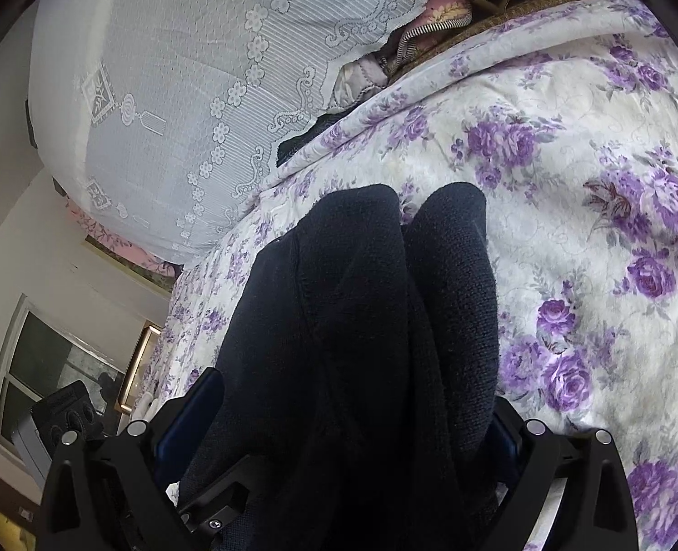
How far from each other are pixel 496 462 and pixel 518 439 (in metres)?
0.012

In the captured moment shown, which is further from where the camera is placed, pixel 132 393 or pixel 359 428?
pixel 132 393

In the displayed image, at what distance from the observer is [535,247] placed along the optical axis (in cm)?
9.5

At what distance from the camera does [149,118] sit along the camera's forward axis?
1.507 ft

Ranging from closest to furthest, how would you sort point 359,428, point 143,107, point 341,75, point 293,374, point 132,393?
point 359,428, point 293,374, point 341,75, point 143,107, point 132,393

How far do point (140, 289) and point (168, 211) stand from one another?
1.135m

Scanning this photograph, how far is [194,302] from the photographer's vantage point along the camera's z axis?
67.1 centimetres

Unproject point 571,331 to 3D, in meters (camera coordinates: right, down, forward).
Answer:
(0.080, 0.018, 0.070)

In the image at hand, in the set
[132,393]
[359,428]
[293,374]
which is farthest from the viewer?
[132,393]

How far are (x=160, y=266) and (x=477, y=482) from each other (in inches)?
67.66

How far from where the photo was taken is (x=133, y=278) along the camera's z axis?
58.62 inches

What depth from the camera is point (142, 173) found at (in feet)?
1.987

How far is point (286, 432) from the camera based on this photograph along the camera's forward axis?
0.351 ft

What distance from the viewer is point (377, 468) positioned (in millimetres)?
83

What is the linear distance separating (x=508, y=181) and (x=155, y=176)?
80.5 centimetres

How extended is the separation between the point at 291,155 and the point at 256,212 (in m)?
0.148

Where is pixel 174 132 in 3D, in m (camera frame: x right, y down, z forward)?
(-0.370, -0.331, 0.493)

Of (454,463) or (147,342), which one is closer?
(454,463)

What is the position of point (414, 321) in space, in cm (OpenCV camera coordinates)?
(2.7, 1.6, 9.7)

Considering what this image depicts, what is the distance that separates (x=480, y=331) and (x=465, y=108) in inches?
4.97

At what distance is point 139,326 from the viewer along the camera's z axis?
1466mm

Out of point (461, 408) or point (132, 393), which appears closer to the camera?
point (461, 408)

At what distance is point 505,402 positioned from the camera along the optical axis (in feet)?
0.251
